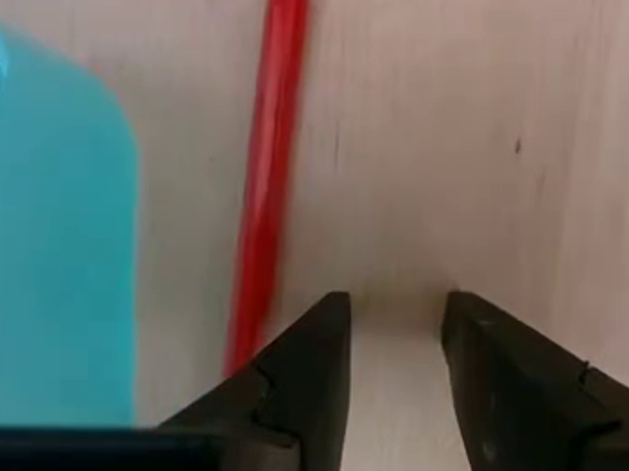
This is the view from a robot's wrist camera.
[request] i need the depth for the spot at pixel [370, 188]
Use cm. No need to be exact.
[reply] About 10 cm from the camera.
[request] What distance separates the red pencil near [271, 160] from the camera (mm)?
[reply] Looks like 103 mm.
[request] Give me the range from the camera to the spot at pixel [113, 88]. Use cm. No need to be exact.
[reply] It's roughly 11 cm from the lens.
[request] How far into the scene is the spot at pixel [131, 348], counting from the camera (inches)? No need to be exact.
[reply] It's roughly 5 in from the lens.
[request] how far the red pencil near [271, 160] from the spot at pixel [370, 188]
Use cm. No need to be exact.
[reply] I get 2 cm.
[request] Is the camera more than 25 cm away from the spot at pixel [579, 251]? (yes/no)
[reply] No
